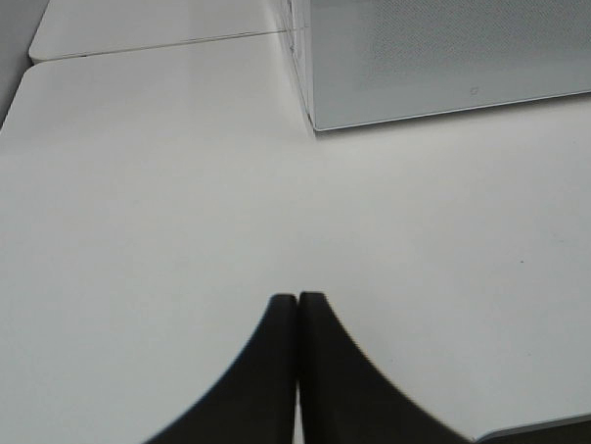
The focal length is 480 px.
real distance pixel (355, 373) to pixel (355, 234) (millimetres): 354
real distance pixel (167, 38) to pixel (104, 303) (millimetres): 438
real distance pixel (120, 340) to pixel (556, 366) (millimetres): 321
proximity winner pixel (355, 373) vs pixel (104, 303): pixel (355, 373)
d_depth(pixel (355, 234), pixel (556, 366)) (millimetres): 85
pixel (167, 38) distance from lens (millimetres): 691
sensor-to-pixel (117, 372) distance (millimetres): 365
